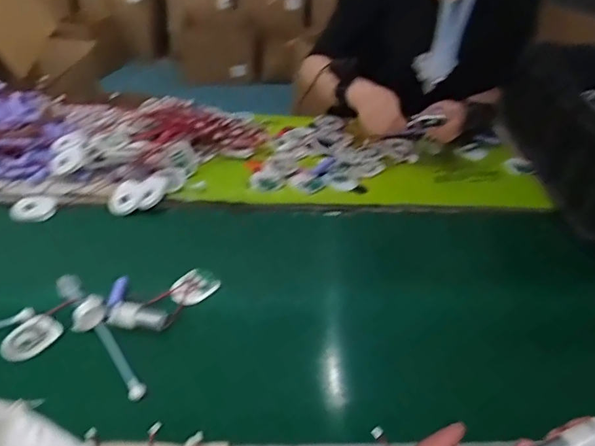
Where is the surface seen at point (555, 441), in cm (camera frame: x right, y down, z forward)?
(18.6, 15.8, 36.2)

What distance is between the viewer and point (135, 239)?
0.944 meters

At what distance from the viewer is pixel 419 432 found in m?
1.349

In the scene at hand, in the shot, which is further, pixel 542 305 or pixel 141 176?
pixel 542 305

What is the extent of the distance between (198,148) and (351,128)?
32.7 cm

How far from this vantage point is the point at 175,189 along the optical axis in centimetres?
82.9

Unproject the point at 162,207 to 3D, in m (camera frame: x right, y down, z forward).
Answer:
(-0.220, -0.025, 0.822)

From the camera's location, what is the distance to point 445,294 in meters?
1.120

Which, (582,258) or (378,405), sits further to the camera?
(378,405)

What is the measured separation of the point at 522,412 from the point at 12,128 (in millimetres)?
1240

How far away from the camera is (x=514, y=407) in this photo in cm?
119.8

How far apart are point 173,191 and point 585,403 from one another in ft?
3.320

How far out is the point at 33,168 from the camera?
847 millimetres

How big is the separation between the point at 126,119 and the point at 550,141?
825mm

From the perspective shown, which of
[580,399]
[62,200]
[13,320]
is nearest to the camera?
[13,320]

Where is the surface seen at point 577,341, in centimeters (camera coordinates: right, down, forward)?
(56.9, 24.2, 102.9)

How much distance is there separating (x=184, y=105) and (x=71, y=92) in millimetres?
1479

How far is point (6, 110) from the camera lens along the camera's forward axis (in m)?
0.894

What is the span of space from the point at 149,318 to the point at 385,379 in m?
0.902

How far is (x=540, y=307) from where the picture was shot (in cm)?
98.6

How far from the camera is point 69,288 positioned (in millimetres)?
638

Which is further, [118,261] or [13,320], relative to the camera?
[118,261]

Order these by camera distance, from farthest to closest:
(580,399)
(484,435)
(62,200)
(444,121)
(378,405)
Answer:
(378,405), (484,435), (580,399), (444,121), (62,200)
